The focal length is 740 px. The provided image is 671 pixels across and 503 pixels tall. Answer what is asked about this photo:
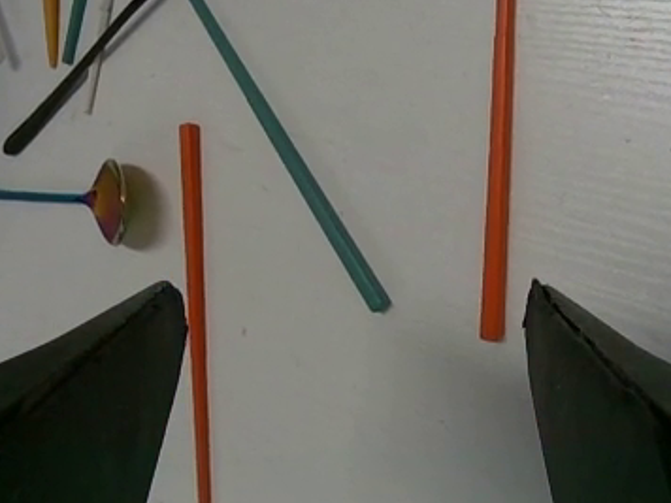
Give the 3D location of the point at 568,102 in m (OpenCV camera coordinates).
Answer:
(0.076, -0.048, 0.233)

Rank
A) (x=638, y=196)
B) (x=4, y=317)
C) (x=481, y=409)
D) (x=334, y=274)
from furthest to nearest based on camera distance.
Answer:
(x=4, y=317) > (x=334, y=274) > (x=481, y=409) > (x=638, y=196)

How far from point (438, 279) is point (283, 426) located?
98mm

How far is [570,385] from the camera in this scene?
11.3cm

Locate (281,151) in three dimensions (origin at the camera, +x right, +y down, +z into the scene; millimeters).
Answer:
(-21, -40, 297)

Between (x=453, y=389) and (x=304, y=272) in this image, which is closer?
(x=453, y=389)

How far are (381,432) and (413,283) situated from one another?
0.060 meters

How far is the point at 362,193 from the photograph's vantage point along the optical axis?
11.05 inches

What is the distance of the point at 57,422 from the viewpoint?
0.312 ft

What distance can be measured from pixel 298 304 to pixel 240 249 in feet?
0.121

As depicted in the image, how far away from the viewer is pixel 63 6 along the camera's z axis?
0.367m

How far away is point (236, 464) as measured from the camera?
1.084ft

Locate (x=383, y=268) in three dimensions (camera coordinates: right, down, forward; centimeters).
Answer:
(1.8, 0.6, 27.9)

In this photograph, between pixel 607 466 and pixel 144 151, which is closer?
pixel 607 466

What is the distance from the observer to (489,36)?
0.246m

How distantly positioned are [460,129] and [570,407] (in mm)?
158

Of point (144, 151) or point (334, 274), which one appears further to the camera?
point (144, 151)

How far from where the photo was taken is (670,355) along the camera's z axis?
0.733 feet

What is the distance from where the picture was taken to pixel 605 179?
0.229 metres

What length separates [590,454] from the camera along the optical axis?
103 millimetres

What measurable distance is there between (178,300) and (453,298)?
0.135m

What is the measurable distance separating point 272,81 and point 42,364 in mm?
215

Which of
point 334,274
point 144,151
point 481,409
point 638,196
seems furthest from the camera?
point 144,151
